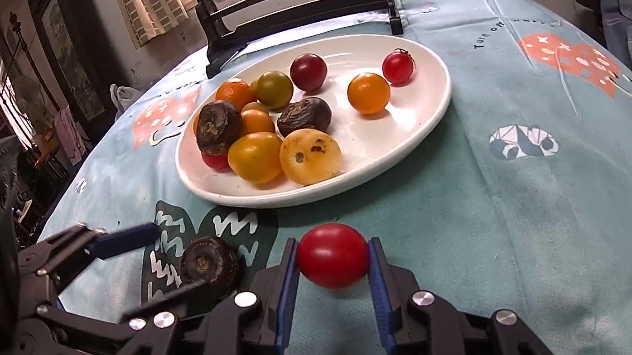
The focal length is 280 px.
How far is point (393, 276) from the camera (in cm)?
9.2
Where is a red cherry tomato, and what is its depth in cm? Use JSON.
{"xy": [333, 255], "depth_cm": 10.6}
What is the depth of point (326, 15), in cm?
42.8
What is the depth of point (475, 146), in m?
0.170
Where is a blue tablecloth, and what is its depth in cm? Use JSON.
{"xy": [543, 224], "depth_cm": 11.9}
